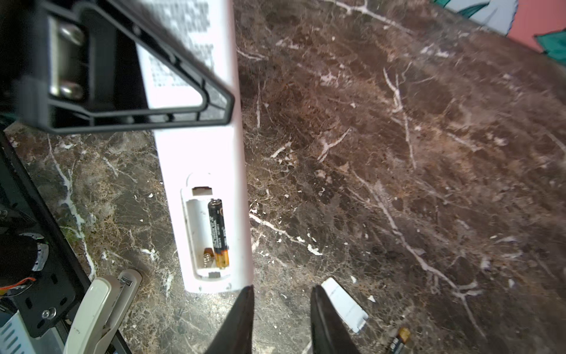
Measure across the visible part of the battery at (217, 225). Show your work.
True span ~ 4.5 cm
Edge pixels: (214, 199), (223, 268)
Span in pixels = sqrt((223 - 214)**2 + (268 - 199)**2) = 70 px
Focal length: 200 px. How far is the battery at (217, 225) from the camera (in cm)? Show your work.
Distance from the camera = focal length * true span / span in pixels = 200 * 4.5 / 70 = 12.9 cm
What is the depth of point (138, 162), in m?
0.328
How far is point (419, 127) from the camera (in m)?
0.300
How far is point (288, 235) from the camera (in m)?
0.274
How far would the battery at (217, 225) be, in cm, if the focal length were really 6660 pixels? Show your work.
Distance from the camera = focal length * true span / span in pixels = 6660 * 4.5 / 70 = 428.1 cm
